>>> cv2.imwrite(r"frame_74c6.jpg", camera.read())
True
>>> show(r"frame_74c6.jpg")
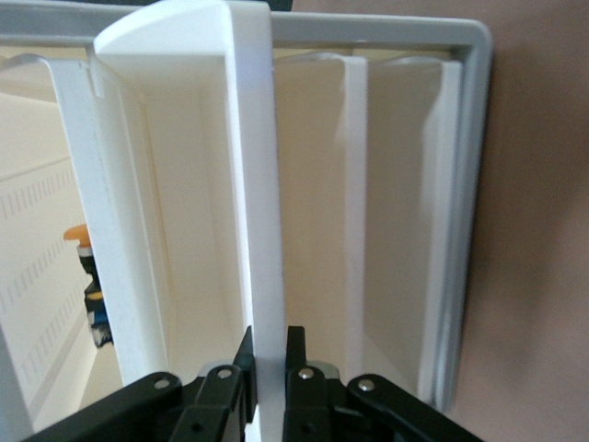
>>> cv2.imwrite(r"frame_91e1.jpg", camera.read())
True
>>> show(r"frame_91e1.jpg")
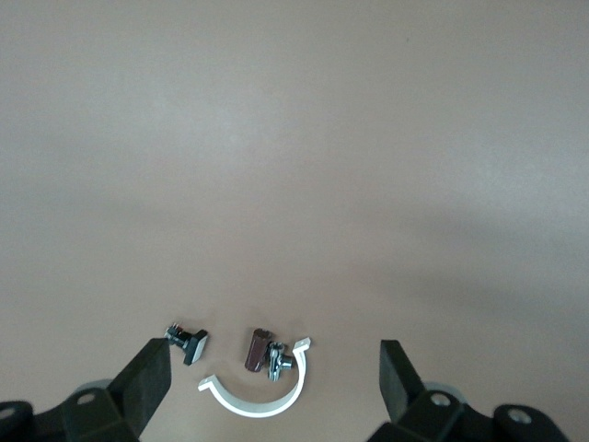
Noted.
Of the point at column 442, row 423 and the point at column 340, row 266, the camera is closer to the point at column 442, row 423.
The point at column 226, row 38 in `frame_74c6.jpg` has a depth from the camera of 10.6 centimetres.
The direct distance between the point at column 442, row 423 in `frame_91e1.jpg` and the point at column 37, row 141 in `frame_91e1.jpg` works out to 66.0 centimetres.
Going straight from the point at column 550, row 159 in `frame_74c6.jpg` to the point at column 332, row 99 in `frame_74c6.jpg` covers 11.9 centimetres.
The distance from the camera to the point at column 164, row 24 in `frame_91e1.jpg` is 50.4 centimetres.
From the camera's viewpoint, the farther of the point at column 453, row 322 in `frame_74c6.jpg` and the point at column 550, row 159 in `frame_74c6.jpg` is the point at column 453, row 322 in `frame_74c6.jpg`.
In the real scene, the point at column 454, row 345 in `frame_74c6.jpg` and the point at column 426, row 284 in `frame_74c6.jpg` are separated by 5.2 centimetres, point to point.
